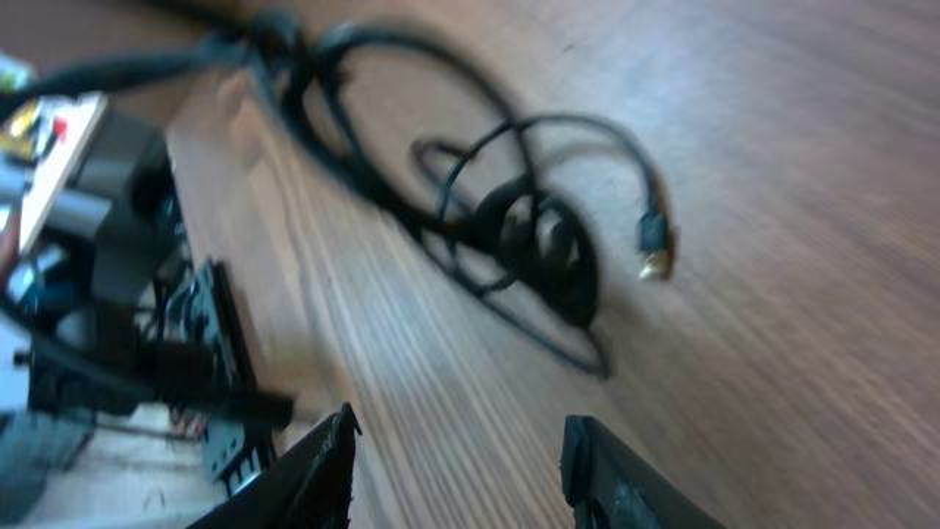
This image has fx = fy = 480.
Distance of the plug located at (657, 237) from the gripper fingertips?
20.0 centimeters

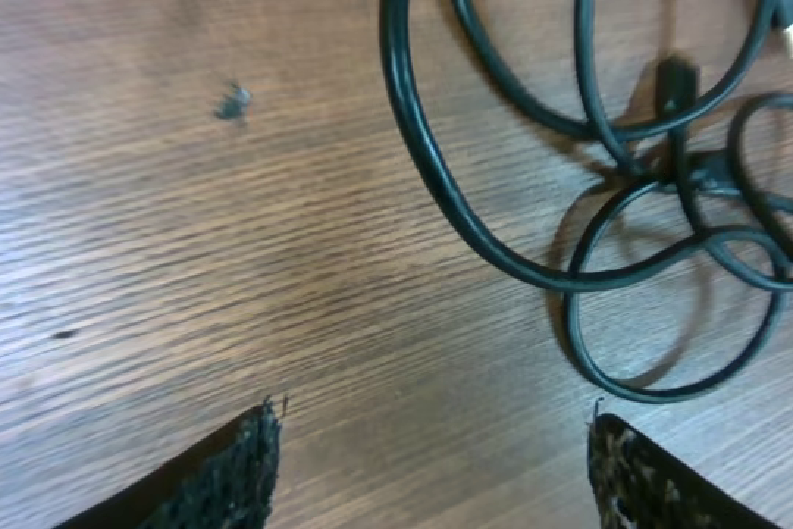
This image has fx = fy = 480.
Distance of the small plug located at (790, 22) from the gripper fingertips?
21.8 centimeters

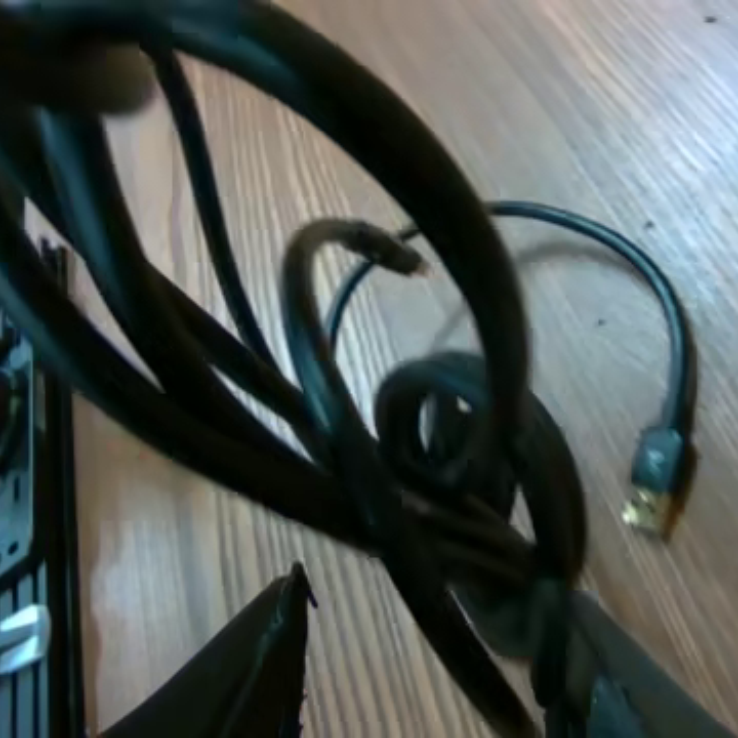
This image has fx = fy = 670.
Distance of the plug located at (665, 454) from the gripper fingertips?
13.4 centimeters

